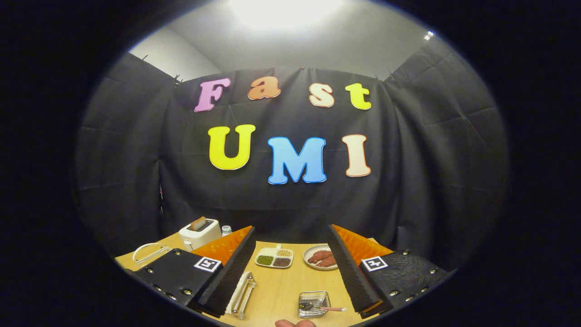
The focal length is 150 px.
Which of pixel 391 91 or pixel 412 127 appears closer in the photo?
pixel 412 127

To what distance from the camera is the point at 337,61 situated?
1.34 m

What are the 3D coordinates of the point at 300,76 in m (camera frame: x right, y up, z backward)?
(0.039, 0.757, -0.861)

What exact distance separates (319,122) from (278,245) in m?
0.82

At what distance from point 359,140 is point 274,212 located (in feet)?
2.34

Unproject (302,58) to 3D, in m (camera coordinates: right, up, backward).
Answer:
(0.104, 1.612, -1.373)

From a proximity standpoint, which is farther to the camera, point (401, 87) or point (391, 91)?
point (391, 91)

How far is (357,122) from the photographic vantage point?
86.6cm

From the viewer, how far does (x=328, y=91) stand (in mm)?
871

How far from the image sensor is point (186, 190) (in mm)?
773

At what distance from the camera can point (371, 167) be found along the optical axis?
0.84m

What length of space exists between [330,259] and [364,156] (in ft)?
2.24

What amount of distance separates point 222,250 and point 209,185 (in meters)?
0.84

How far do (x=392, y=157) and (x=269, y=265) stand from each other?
967 millimetres

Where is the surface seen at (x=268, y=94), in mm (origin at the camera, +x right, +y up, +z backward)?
(-170, 554, -839)

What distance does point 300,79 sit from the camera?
860mm

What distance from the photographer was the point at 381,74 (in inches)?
37.19

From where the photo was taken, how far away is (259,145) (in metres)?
0.83

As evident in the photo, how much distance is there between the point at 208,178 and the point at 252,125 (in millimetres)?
455

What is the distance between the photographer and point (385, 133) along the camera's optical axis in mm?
834
